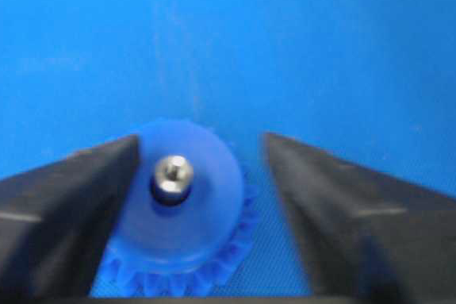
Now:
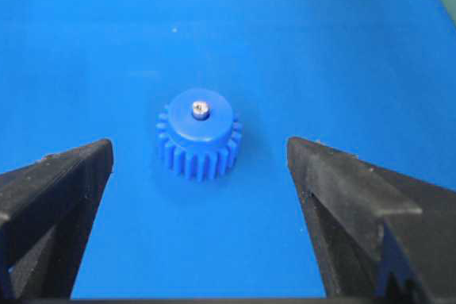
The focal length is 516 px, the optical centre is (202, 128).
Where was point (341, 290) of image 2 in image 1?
on the gripper
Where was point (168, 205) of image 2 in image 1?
out of view
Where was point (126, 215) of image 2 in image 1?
out of view
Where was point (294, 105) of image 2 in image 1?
[376, 91]
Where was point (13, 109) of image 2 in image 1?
out of view
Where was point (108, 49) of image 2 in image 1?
out of view
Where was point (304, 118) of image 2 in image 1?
[397, 121]
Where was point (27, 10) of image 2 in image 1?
out of view
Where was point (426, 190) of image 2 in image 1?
on the gripper
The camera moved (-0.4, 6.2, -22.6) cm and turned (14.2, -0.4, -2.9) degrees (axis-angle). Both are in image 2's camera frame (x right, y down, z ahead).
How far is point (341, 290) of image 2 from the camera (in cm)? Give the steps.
In image 1: it moves with the camera, so can't triangulate
Estimated depth: about 12.0 cm
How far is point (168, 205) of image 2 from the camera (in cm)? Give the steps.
In image 1: out of view, so can't triangulate
Estimated depth: about 37.6 cm
